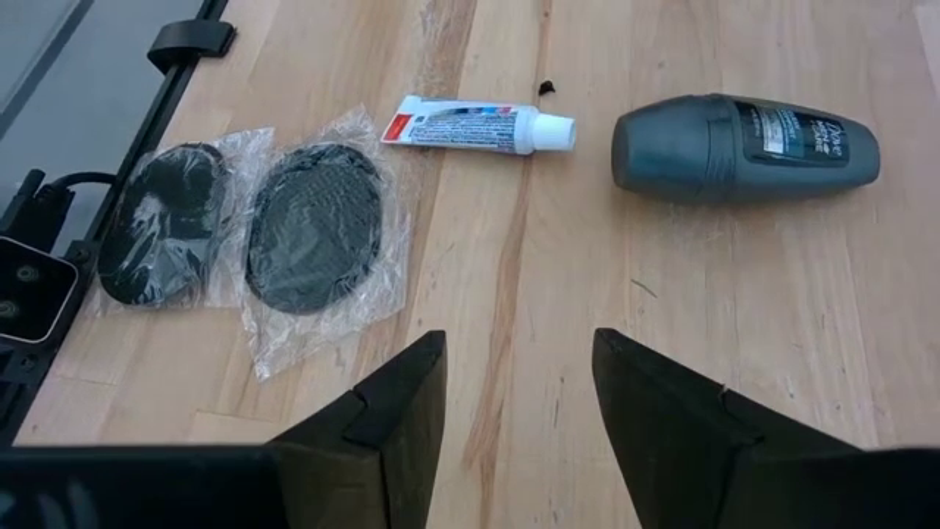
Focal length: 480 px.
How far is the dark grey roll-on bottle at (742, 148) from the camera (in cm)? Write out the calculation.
Physical size ~ 10.9 cm
Edges: (613, 148), (877, 148)
Size in the image = 877 - 613 = 264 px
Depth = focal length * physical size / size in the image = 480 * 10.9 / 264 = 19.8 cm
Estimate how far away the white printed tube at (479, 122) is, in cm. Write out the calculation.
Physical size ~ 2.4 cm
Edges: (477, 149), (481, 103)
Size in the image = sqrt((481 - 477)**2 + (149 - 103)**2) = 46 px
Depth = focal length * physical size / size in the image = 480 * 2.4 / 46 = 25.0 cm
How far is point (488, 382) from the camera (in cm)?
20.4
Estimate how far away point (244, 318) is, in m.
0.234
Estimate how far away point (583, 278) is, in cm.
21.6
